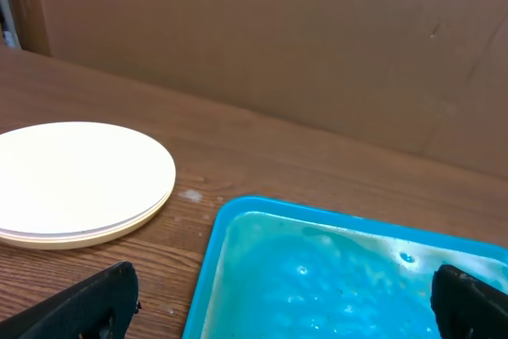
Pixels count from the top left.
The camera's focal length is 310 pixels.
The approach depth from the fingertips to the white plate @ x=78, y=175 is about 22 cm.
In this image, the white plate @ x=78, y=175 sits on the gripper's left.
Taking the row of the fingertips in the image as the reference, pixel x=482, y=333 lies below it.
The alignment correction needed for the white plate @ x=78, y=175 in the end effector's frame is 22 cm left and 8 cm down.
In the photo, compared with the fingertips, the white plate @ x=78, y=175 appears higher.
